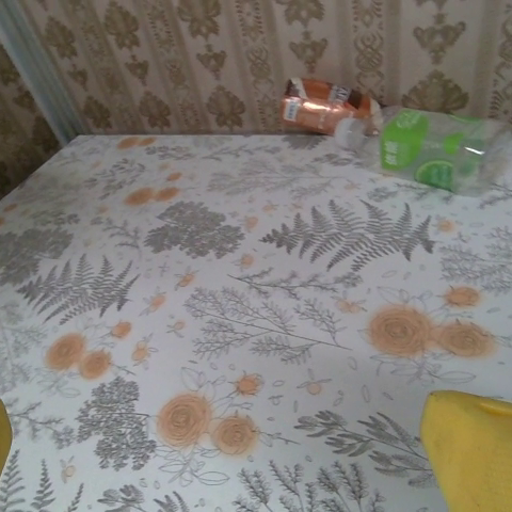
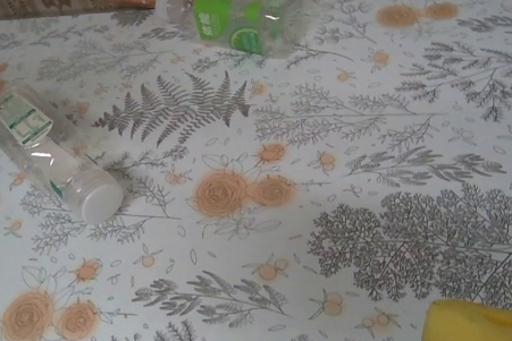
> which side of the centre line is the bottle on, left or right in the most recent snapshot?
left
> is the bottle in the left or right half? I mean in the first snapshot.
right
